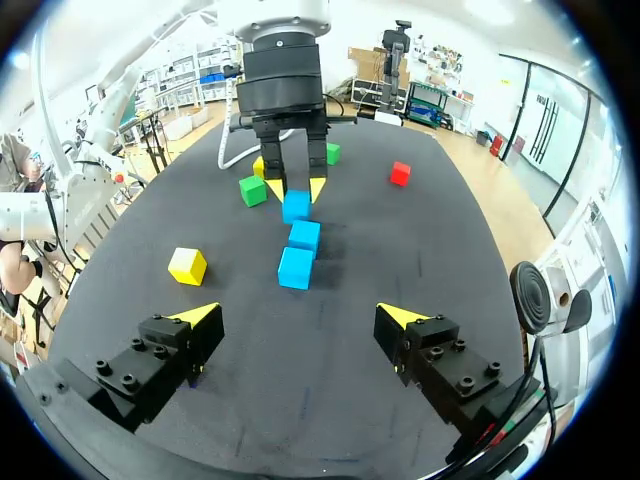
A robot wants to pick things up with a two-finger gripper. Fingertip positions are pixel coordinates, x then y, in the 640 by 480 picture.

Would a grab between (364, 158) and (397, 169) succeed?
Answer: No

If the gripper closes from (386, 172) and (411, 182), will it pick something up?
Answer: Yes

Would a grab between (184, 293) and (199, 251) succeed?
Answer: Yes

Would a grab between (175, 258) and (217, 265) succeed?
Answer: Yes

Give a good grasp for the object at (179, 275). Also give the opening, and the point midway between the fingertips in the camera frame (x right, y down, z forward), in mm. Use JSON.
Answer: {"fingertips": [[176, 300], [204, 244]], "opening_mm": 79, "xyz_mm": [-132, 44, 212]}

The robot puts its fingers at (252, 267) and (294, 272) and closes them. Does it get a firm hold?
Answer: No

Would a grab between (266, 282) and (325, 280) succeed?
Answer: Yes

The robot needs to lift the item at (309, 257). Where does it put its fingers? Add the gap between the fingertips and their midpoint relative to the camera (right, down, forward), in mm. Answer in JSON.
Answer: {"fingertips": [[272, 269], [321, 277]], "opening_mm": 52, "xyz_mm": [-10, 43, 218]}

